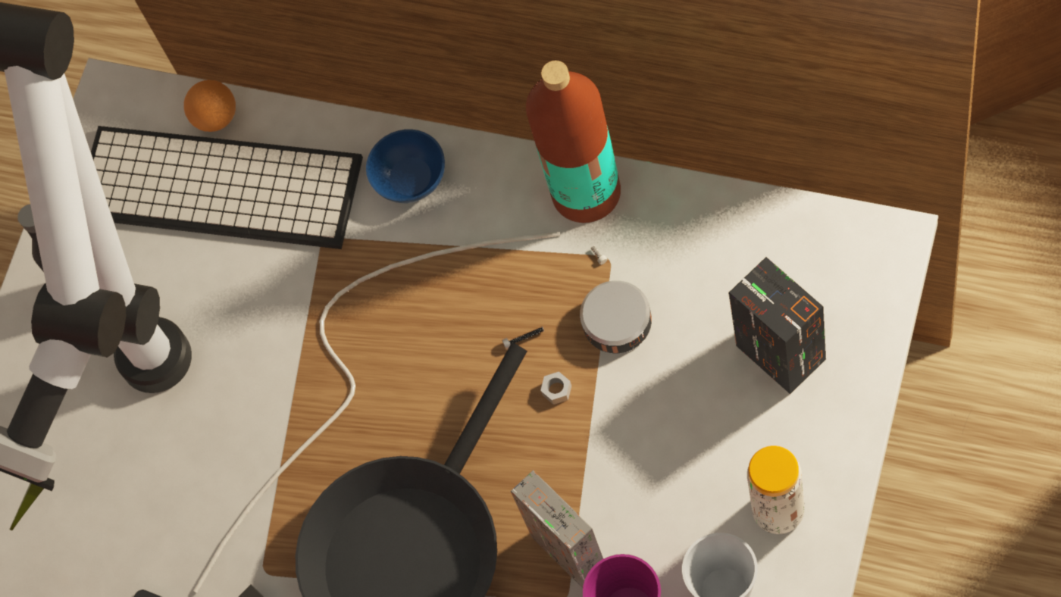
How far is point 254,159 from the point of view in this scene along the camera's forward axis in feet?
9.680

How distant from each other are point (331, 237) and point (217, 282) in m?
0.157

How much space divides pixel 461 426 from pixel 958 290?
111.6cm

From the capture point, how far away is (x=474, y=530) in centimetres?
272.6

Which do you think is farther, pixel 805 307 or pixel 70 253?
pixel 805 307

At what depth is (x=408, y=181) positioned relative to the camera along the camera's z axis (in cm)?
292.1

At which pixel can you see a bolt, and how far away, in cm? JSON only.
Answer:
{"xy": [521, 337], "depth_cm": 280.8}

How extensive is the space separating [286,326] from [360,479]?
0.242 m

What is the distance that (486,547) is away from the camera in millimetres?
2697

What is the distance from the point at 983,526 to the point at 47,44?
171.6 cm

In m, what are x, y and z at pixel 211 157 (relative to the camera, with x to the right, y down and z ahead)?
(-0.410, -0.181, 2.958)

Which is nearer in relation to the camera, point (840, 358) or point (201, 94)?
point (840, 358)

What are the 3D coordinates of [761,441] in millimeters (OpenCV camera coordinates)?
(273, 169, 2726)

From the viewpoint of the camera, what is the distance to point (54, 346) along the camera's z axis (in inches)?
95.12

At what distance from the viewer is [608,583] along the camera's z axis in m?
2.650

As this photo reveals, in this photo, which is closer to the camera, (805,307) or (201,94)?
(805,307)

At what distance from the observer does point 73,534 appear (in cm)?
279.9

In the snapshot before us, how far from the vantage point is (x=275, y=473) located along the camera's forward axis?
278.8cm
